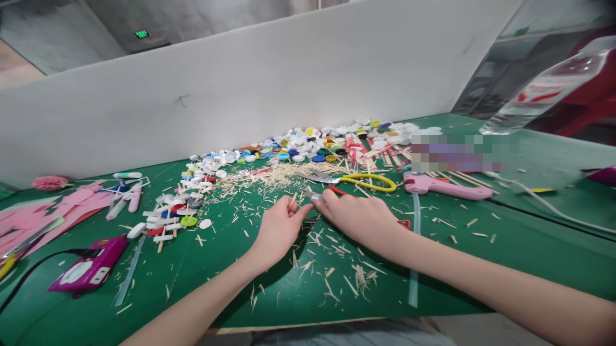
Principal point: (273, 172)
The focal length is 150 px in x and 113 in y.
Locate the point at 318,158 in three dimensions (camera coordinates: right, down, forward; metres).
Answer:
(0.137, -0.056, 0.456)

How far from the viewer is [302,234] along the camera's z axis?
268 mm

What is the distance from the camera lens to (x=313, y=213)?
0.30 metres

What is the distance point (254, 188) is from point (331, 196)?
0.683 feet

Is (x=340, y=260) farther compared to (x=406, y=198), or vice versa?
(x=406, y=198)

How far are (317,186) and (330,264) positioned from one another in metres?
0.20

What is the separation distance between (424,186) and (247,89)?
0.64 meters

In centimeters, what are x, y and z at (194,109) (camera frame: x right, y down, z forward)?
(-29.8, -31.7, 57.3)

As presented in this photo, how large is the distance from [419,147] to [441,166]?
0.394ft

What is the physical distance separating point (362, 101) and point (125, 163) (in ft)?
3.41

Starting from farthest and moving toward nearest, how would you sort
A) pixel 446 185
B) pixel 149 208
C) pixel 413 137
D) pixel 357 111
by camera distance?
pixel 413 137 → pixel 357 111 → pixel 149 208 → pixel 446 185

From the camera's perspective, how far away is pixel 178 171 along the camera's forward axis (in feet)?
1.91

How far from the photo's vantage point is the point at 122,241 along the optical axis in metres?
0.33

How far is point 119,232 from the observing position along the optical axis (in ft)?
1.18

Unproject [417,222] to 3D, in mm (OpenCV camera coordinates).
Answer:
(233, 108, 245)

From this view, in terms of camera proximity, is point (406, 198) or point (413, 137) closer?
point (406, 198)

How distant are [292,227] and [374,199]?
0.438 feet

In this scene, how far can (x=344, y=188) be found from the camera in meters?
0.35

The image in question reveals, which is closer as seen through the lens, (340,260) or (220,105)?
(340,260)

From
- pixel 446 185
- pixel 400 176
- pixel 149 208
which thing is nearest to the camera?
pixel 446 185

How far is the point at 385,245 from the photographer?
0.18m

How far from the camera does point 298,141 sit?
1.663 feet

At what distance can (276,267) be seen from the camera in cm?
23.2
